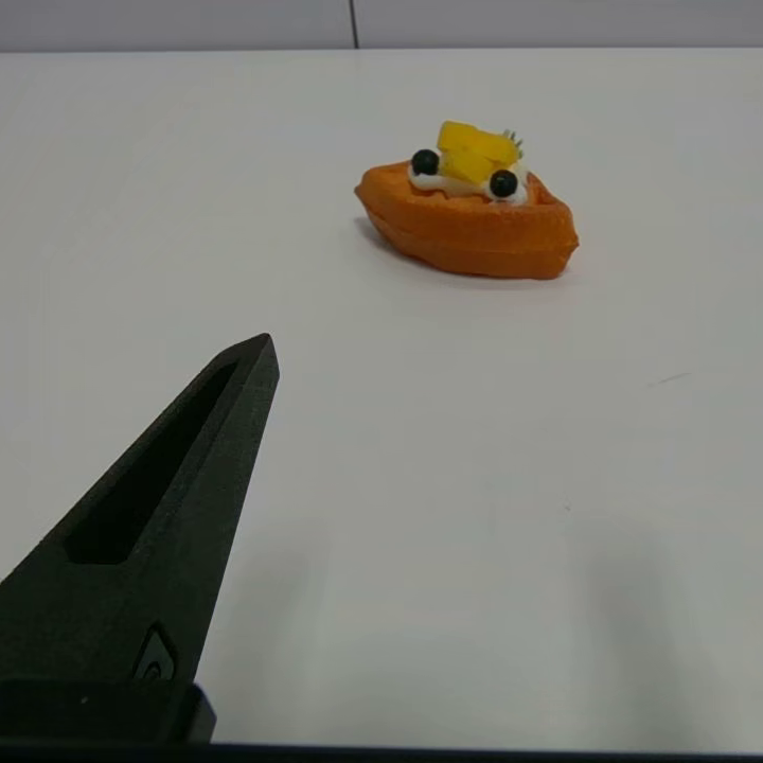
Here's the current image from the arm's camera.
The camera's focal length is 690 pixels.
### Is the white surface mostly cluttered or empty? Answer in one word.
Empty

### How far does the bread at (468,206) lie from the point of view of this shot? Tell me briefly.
Close to 29.4 centimetres.

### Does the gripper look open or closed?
The gripper looks open, with nothing held against its visible finger.

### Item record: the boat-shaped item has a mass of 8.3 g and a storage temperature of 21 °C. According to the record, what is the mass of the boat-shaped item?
The boat-shaped item has a mass of 8.3 g.

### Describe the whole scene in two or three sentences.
A boat-shaped orange-brown pastry, or a toy version of one, sits on a plain white surface, topped with yellow chunks, white cream and two dark round balls. A dark gripper finger reaches in from the lower left. A pale grey panel with a dark vertical seam runs along the top of the view.

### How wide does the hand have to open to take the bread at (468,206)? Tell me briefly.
I'd estimate 6.8 centimetres.

